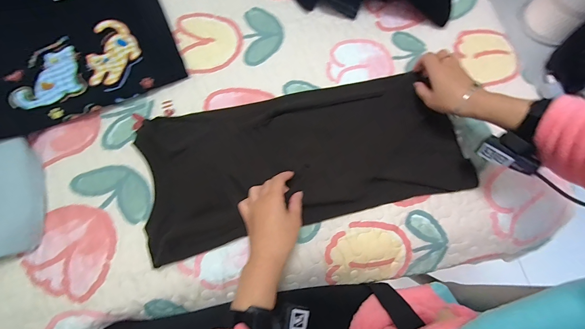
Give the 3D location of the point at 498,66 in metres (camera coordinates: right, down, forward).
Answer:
(0.379, -0.180, 0.511)

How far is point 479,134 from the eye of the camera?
1.554 feet

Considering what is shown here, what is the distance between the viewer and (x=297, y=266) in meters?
0.424

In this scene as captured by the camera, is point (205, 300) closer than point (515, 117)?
No

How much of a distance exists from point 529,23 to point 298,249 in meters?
1.439

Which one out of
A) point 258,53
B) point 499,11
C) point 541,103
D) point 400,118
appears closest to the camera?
point 541,103

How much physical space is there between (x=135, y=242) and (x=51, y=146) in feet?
0.733

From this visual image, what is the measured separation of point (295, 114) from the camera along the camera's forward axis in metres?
0.472

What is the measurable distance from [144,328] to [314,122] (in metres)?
0.526

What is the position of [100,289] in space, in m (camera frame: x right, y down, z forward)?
(-0.277, 0.181, 0.401)

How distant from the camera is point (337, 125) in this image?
466mm

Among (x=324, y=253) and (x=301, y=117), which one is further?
(x=301, y=117)

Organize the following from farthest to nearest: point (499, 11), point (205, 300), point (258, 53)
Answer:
1. point (499, 11)
2. point (258, 53)
3. point (205, 300)

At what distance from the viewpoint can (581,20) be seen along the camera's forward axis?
1038 millimetres

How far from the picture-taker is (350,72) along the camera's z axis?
512 millimetres

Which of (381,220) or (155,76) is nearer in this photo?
(381,220)

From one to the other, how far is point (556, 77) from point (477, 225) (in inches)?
41.99

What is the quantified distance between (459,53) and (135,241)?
650 millimetres

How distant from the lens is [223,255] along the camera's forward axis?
16.61 inches

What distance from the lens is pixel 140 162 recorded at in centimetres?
45.2

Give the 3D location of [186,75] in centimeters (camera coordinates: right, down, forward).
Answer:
(-19.4, -16.3, 50.7)

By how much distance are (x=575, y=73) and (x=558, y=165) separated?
111.4cm

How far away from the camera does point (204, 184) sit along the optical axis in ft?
1.425
